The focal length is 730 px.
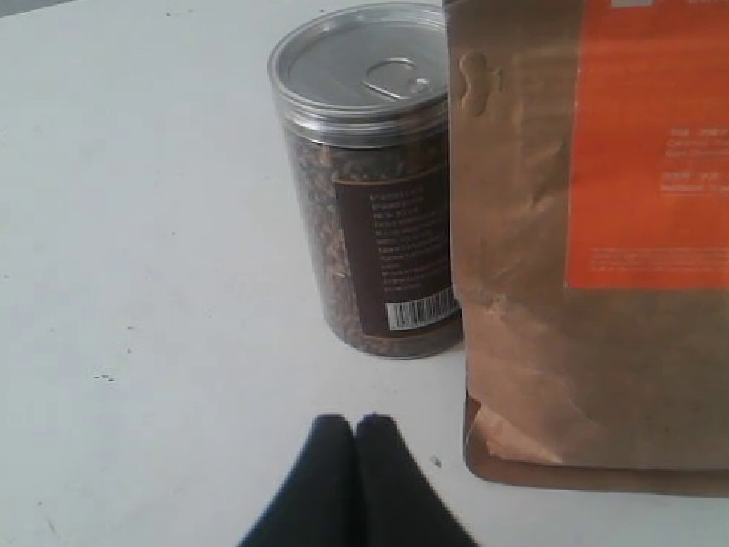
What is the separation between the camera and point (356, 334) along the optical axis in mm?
307

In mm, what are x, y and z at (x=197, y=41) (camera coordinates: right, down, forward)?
(-129, -180, 570)

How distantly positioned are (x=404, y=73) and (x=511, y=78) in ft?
0.22

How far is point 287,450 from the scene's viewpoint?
285mm

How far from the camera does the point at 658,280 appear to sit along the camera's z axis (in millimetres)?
202

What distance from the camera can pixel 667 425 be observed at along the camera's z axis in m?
0.23

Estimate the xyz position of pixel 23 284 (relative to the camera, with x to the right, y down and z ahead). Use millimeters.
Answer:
(-175, 6, 375)

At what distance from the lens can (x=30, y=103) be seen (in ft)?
1.72

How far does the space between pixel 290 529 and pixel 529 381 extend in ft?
0.54

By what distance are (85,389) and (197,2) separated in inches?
16.41

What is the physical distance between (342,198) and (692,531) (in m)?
0.16

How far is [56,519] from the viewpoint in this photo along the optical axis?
0.27 metres

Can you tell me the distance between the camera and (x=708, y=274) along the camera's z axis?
198mm

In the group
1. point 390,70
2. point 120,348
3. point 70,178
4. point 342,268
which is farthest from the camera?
point 70,178

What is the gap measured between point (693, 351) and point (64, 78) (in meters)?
0.49

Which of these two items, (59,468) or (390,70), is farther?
(59,468)

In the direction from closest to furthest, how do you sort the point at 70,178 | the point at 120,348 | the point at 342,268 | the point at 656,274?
the point at 656,274, the point at 342,268, the point at 120,348, the point at 70,178

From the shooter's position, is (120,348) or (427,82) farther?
(120,348)

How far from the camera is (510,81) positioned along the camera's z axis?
0.581 ft

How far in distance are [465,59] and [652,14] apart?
0.04m

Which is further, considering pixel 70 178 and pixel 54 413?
pixel 70 178

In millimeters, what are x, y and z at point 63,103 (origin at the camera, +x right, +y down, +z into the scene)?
(-213, -120, 517)

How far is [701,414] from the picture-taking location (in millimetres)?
229
